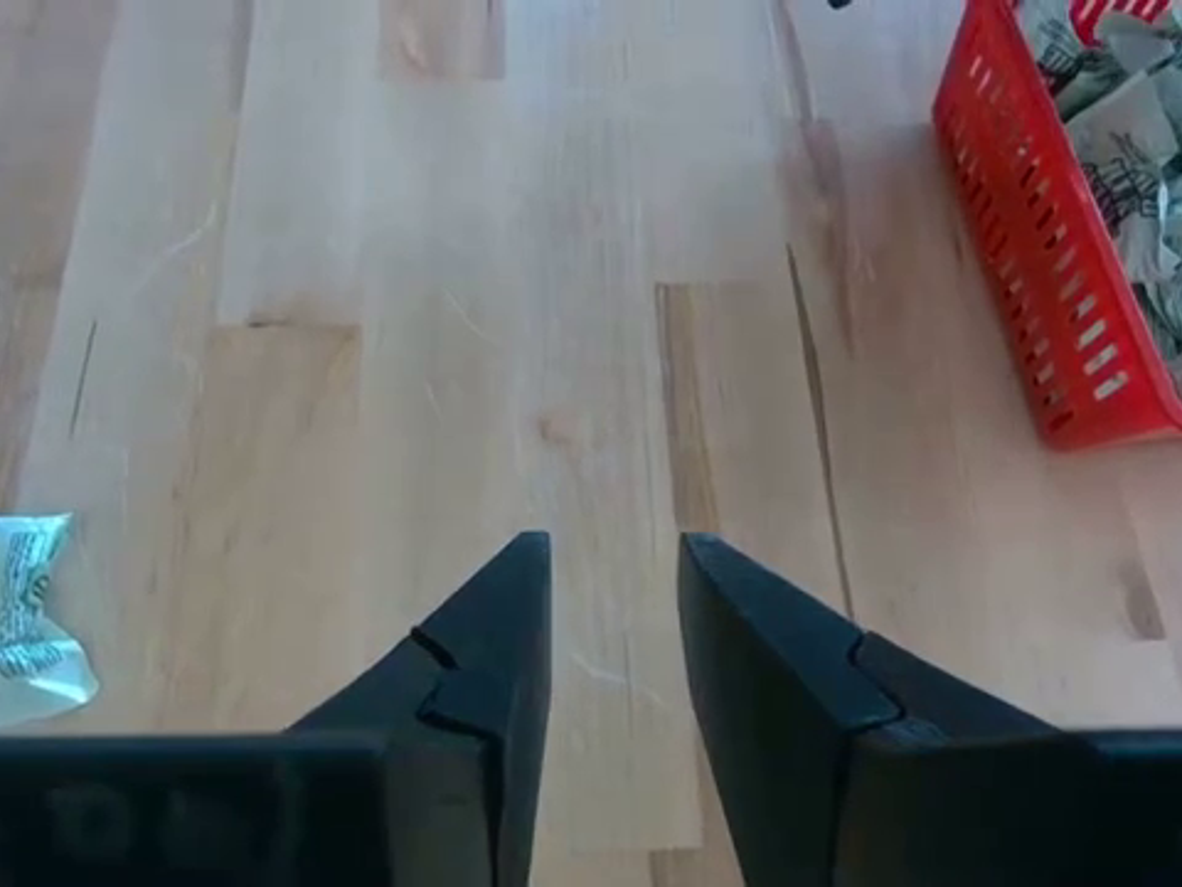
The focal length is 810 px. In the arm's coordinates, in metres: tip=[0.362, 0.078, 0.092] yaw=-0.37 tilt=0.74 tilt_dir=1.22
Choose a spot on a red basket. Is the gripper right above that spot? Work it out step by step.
Red basket: at (1089, 365)
Where the gripper would land: (602, 661)
Gap right in the image: about 0.123 m
Gap up in the image: about 0.069 m
Image right, in the arm's axes = (cos(yaw), sin(yaw)) = (cos(-0.37), sin(-0.37)) = (0.932, -0.362)
Image up, in the arm's axes = (-sin(yaw), cos(yaw)) = (0.362, 0.932)
Move = gap right * image right + gap up * image up = 0.123 * (0.932, -0.362) + 0.069 * (0.362, 0.932) = (0.140, 0.020) m
Target = tip + move = (0.362, 0.078) + (0.140, 0.020) = (0.502, 0.098) m
Length of the move = sqrt(0.140^2 + 0.020^2) = 0.141 m
Lined up (within 0.02 m)? 0.141 >= 0.02, so no
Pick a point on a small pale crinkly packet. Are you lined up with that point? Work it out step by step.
Small pale crinkly packet: at (11, 678)
Where the gripper would land: (602, 661)
Gap right in the image: about -0.141 m
Gap up in the image: about -0.007 m
Image right, in the arm's axes = (cos(yaw), sin(yaw)) = (cos(-0.37), sin(-0.37)) = (0.932, -0.362)
Image up, in the arm's axes = (-sin(yaw), cos(yaw)) = (0.362, 0.932)
Move = gap right * image right + gap up * image up = -0.141 * (0.932, -0.362) + (-0.007) * (0.362, 0.932) = (-0.134, 0.045) m
Target = tip + move = (0.362, 0.078) + (-0.134, 0.045) = (0.228, 0.123) m
Length of the move = sqrt((-0.134)^2 + 0.045^2) = 0.141 m
Lined up (within 0.02 m)? 0.141 >= 0.02, so no
